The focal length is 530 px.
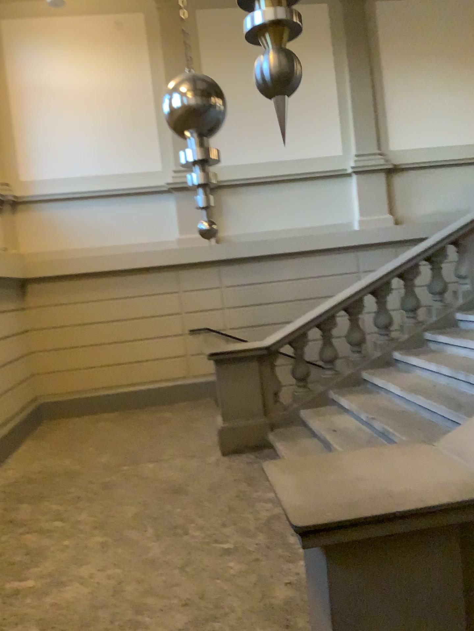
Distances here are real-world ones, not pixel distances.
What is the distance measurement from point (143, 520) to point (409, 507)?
2677mm

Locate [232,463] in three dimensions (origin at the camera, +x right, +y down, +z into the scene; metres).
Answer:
(-0.03, 1.35, 4.59)

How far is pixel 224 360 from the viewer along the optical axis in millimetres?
4930

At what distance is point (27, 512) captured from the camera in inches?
157

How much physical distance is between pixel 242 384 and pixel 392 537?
3.49 m

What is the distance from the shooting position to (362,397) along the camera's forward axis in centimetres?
484

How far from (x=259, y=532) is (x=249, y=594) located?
0.63 m

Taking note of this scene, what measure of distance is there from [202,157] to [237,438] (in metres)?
2.57

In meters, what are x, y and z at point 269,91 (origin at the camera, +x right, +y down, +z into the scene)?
(0.10, -0.66, 1.61)

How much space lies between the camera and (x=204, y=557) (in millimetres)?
3066

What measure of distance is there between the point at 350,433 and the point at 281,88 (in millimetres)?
3121

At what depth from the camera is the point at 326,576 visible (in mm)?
1478

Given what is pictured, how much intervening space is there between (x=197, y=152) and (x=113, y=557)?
3.30 m

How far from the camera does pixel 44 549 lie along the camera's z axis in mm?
3367

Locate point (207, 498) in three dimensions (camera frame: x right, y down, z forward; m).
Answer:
(-0.21, 1.41, 3.91)

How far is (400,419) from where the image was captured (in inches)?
153

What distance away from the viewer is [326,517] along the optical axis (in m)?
1.37

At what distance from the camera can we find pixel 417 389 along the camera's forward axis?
168 inches
